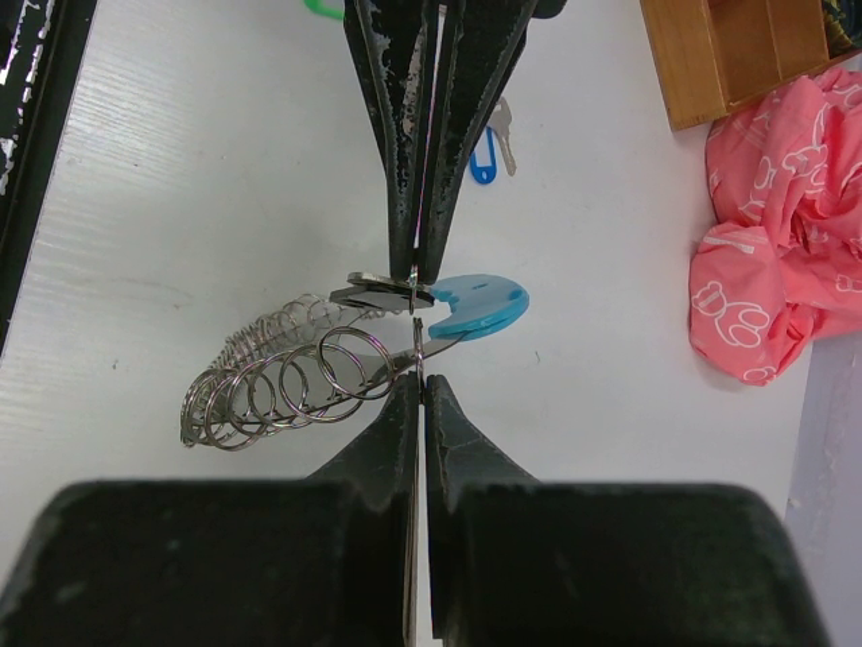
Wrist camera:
**If we only count the gripper's forward direction, how far is the light blue curved segment from the fingertips? A rough figure will do. Answer in a sentence.**
The axial distance from the jaws to the light blue curved segment is 3 cm.

**Need the left-right offset of the light blue curved segment wrt the fingertips. A rough figure will do. Answer in a sentence.**
The sideways correction needed to align the end effector with the light blue curved segment is 2 cm to the right.

**Is the pink bag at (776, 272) rightward of where the gripper currently is? Reply YES or NO.**
YES

